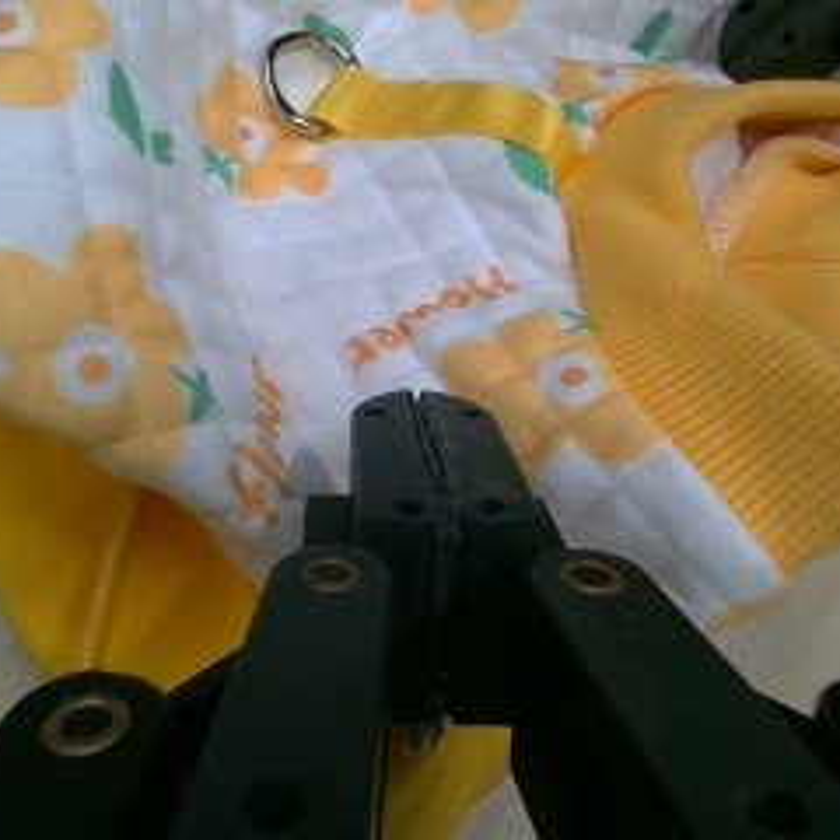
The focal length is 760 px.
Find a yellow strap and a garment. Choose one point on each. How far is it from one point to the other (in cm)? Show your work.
Yellow strap: at (369, 106), depth ≈ 14.5 cm
Garment: at (155, 274), depth ≈ 9.2 cm
Gap in the image plane ≈ 5.0 cm
Depth gap = 14.5 − 9.2 = 5.3 cm
Distance = √(gap in the image plane² + depth gap²) = √(5.0² + 5.3²) = 7.3 cm
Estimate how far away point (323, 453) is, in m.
0.103
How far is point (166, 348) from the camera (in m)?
0.089
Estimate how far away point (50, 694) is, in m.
0.061
